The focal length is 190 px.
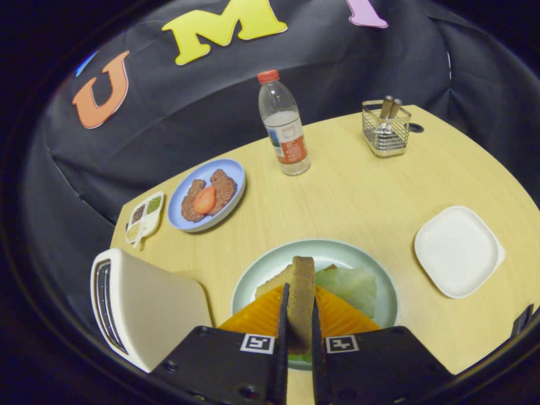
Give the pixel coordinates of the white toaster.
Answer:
(147, 309)

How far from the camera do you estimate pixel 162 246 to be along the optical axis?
368 mm

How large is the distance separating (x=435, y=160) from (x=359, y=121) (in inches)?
9.83

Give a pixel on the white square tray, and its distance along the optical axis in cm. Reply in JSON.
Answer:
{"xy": [457, 250], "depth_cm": 16.4}

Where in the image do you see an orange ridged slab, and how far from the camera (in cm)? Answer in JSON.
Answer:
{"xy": [338, 318], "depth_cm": 8.2}

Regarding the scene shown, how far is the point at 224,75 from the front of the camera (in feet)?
1.452

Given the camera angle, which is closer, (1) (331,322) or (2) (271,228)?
(1) (331,322)

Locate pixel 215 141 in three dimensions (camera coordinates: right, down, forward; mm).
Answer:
(-200, -242, 619)

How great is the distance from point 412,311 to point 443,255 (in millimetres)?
105

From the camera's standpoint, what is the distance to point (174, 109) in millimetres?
491

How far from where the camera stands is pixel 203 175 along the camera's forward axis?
463 millimetres

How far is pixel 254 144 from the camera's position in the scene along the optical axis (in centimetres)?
50.6

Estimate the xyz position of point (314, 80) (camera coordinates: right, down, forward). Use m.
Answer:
(0.121, -0.463, 0.482)

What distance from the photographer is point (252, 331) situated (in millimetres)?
74

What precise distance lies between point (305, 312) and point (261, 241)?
214mm

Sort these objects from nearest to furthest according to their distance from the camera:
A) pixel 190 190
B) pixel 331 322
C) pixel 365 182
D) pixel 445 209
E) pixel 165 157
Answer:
pixel 331 322 → pixel 445 209 → pixel 365 182 → pixel 190 190 → pixel 165 157

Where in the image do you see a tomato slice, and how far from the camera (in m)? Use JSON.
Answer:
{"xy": [208, 194], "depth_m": 0.378}

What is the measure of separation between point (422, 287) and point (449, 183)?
0.240m

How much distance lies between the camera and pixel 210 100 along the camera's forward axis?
499 millimetres

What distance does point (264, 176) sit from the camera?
1.332ft

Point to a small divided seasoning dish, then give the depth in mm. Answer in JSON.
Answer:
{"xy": [144, 218], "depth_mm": 427}

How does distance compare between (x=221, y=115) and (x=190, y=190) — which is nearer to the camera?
(x=190, y=190)

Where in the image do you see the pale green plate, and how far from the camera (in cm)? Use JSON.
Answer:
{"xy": [385, 288], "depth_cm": 17.5}
